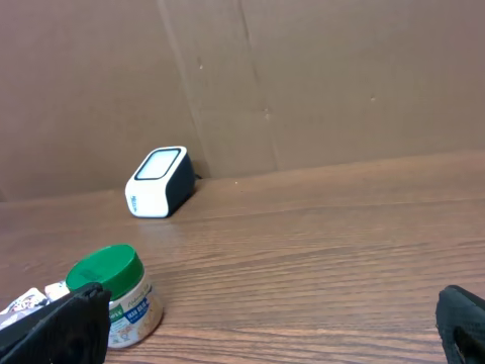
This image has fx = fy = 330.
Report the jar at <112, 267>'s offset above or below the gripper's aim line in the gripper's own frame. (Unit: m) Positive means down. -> 0.135
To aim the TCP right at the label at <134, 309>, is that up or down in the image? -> down
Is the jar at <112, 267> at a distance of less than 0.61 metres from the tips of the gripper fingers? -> yes
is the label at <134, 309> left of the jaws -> yes
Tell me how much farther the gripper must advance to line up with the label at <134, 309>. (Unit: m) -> 0.164
